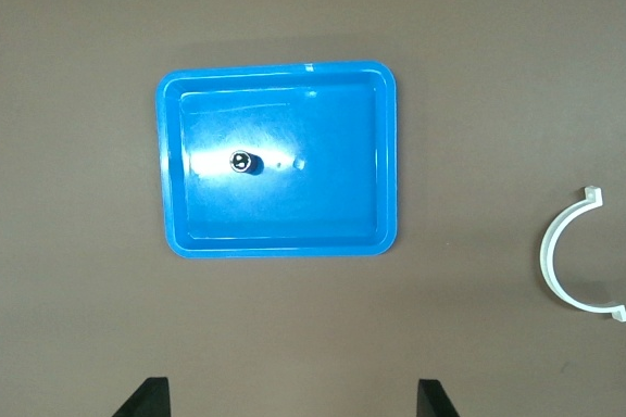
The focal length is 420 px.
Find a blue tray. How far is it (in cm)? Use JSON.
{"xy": [278, 152], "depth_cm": 61.3}
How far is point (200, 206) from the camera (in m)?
0.63
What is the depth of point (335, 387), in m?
0.66
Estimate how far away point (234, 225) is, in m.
0.63
